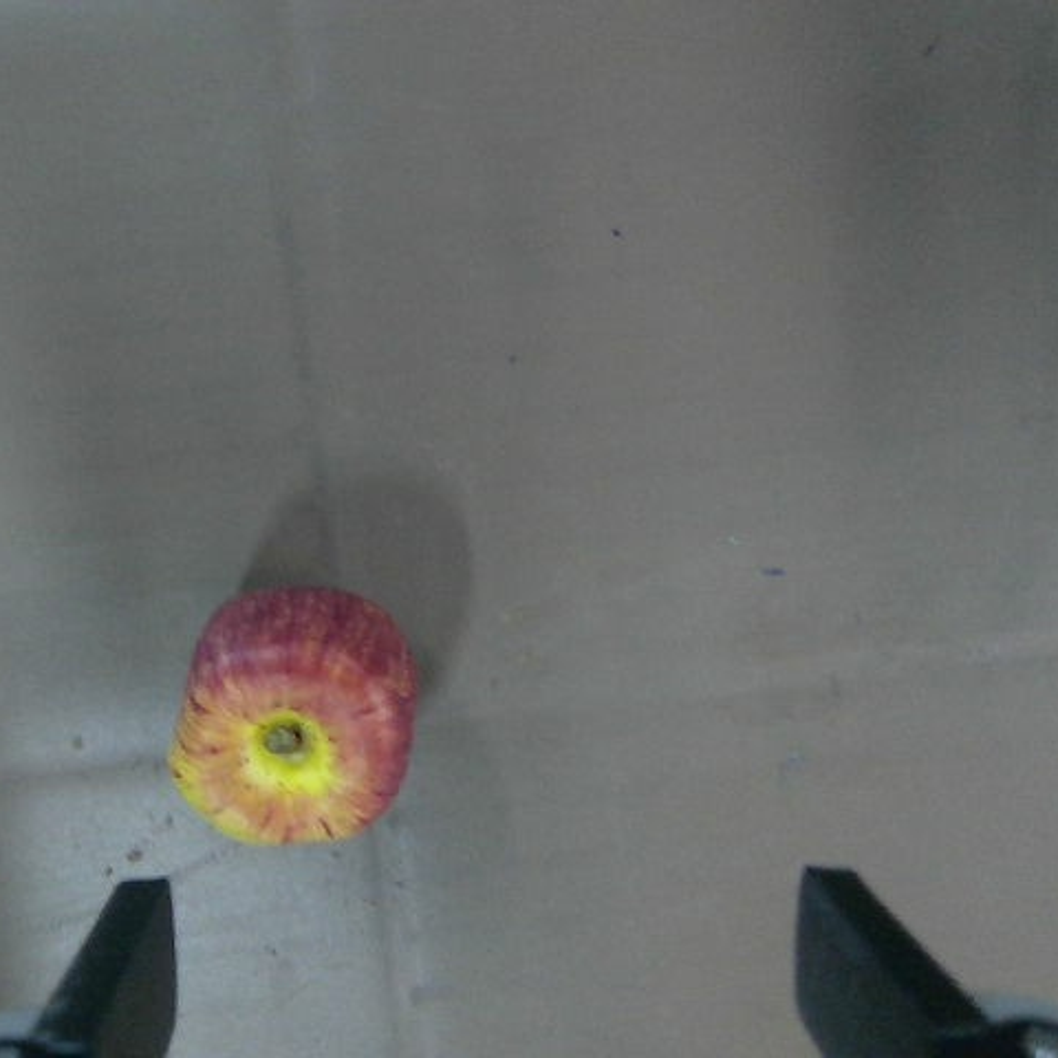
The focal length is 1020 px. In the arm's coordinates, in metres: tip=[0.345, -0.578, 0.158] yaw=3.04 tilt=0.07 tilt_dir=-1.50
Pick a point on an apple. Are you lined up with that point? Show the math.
Apple: pixel (294, 737)
Spot straight below the gripper: (453, 700)
Offset right in the image ≈ -0.041 m
Offset up in the image ≈ 0.003 m
Image right, in the arm's axes = (cos(yaw), sin(yaw)) = (cos(3.04), sin(3.04)) = (-0.995, 0.101)
Image up, in the arm's axes = (-sin(yaw), cos(yaw)) = (-0.101, -0.995)
Move = offset right × image right + offset up × image up = -0.041 × (-0.995, 0.101) + 0.003 × (-0.101, -0.995) = (0.040, -0.007) m
New position = tip + move = (0.345, -0.578) + (0.040, -0.007) = (0.385, -0.585) m
Length of the move = √(0.040² + (-0.007)²) = 0.041 m
Lined up (within 0.02 m)? 0.041 ≥ 0.02, so no
